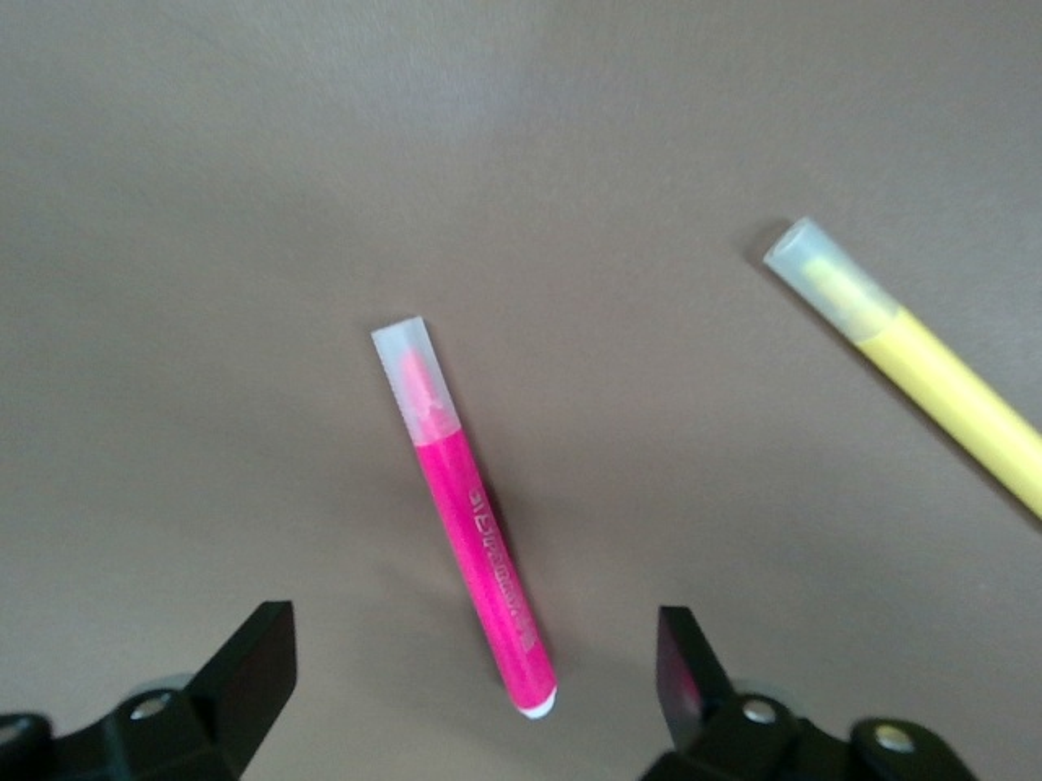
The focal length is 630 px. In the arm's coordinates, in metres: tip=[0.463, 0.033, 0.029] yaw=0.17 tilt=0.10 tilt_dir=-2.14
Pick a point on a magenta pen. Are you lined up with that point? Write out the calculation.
Magenta pen: pixel (468, 537)
Going straight down, the gripper lands at: (493, 577)
Gap right in the image ≈ -0.007 m
Gap up in the image ≈ 0.013 m
Image right, in the arm's axes = (cos(yaw), sin(yaw)) = (cos(0.17), sin(0.17)) = (0.986, 0.169)
Image up, in the arm's axes = (-sin(yaw), cos(yaw)) = (-0.169, 0.986)
Move = gap right × image right + gap up × image up = -0.007 × (0.986, 0.169) + 0.013 × (-0.169, 0.986) = (-0.009, 0.012) m
Target = tip + move = (0.463, 0.033) + (-0.009, 0.012) = (0.454, 0.045) m
Length of the move = √((-0.009)² + 0.012²) = 0.015 m
Lined up (within 0.02 m)? 0.015 < 0.02, so yes
